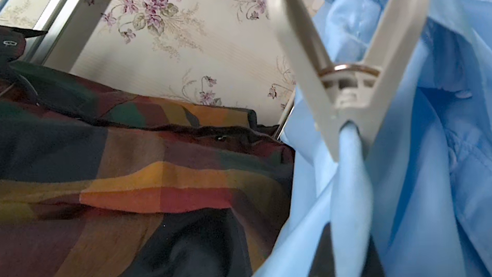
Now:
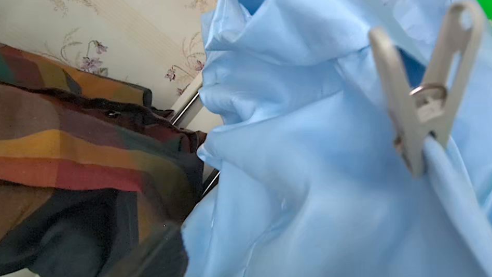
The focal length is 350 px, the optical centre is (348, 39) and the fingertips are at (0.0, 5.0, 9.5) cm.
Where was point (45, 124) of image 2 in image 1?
[153, 157]
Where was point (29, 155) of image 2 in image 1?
[138, 187]
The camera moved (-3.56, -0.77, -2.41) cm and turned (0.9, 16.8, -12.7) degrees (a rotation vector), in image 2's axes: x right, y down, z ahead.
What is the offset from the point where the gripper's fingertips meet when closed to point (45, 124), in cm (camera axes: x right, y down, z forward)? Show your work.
Same point in image 1: (153, 157)
Lens distortion: small
With the camera's turn undone = (153, 157) rotated by (-0.9, -16.8, 12.7) degrees = (-46, 124)
Disparity in x = -46 − 45 = -91 px
Pixels from centre = -46 − 348 = -394 px
Depth = (focal length × move right − pixels from centre × move ahead) ÷ disparity = (350 × (-3.56) − (-394) × (-2.41)) ÷ (-91) = (-1246 − 949.54) ÷ (-91) = -2195.54 ÷ (-91) = 24.1 cm
Right of the camera ≈ -20.8 cm
Down from the camera ≈ 5.5 cm
From the fingertips = (right, down, depth) − fingertips = (-20.8, 5.5, 24.1) − (0.0, 5.0, 9.5) = (-20.8, 0.5, 14.6) cm
If I closed now, would that point be between the fingertips? no
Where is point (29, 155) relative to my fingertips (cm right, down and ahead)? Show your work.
Same point in image 1: (138, 187)
Lens distortion: small
With the camera's turn undone = (138, 187) rotated by (-0.9, -16.8, 12.7) degrees = (-81, 160)
Disparity in x = -81 − 29 = -110 px
Pixels from centre = -81 − 348 = -429 px
Depth = (focal length × move right − pixels from centre × move ahead) ÷ disparity = (350 × (-3.56) − (-429) × (-2.41)) ÷ (-110) = (-1246 − 1033.89) ÷ (-110) = -2279.89 ÷ (-110) = 20.7 cm
Right of the camera ≈ -18.9 cm
Down from the camera ≈ 6.4 cm
From the fingertips = (right, down, depth) − fingertips = (-18.9, 6.4, 20.7) − (0.0, 5.0, 9.5) = (-18.9, 1.4, 11.2) cm
If I closed now, would that point be between the fingertips? no
